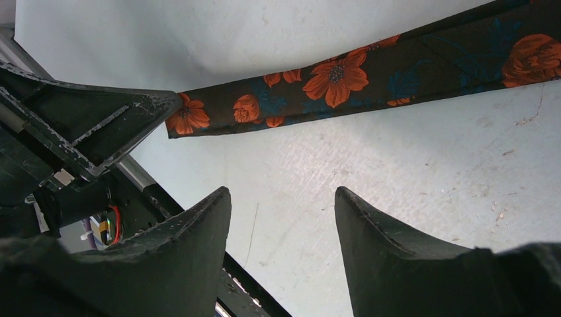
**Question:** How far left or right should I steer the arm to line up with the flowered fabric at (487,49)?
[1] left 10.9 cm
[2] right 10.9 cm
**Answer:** [2] right 10.9 cm

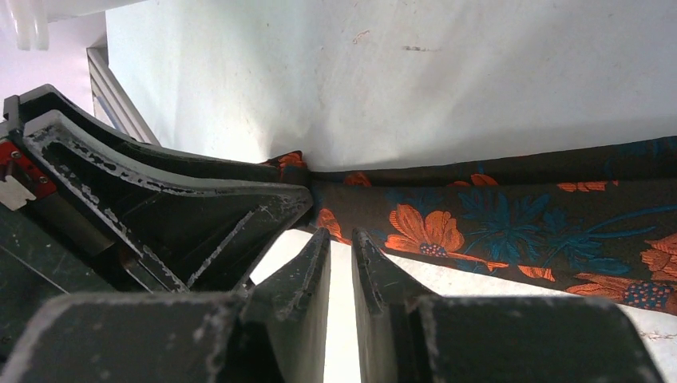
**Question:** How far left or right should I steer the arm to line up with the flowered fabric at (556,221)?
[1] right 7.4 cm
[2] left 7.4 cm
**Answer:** [1] right 7.4 cm

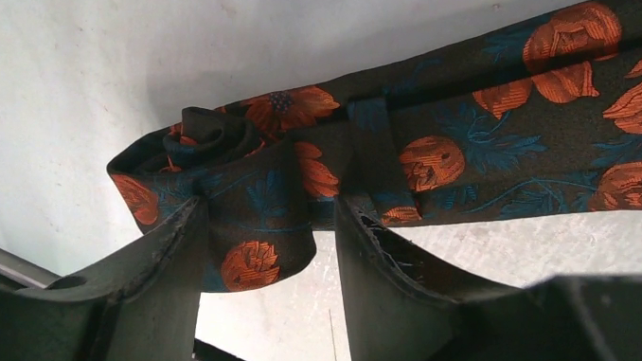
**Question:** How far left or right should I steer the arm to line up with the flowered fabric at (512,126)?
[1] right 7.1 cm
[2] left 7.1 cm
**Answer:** [1] right 7.1 cm

